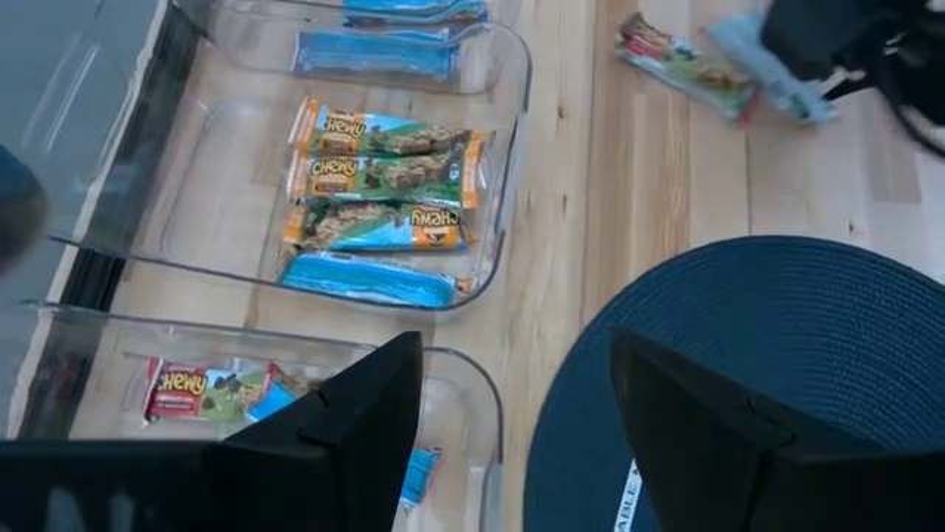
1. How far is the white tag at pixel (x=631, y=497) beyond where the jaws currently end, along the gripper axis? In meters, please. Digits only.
0.138
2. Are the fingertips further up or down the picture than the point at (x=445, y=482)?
up
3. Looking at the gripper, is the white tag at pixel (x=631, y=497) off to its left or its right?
right
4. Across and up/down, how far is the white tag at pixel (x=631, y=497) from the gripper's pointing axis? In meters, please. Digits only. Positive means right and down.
0.088, 0.182
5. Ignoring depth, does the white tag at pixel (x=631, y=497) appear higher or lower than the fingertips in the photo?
lower
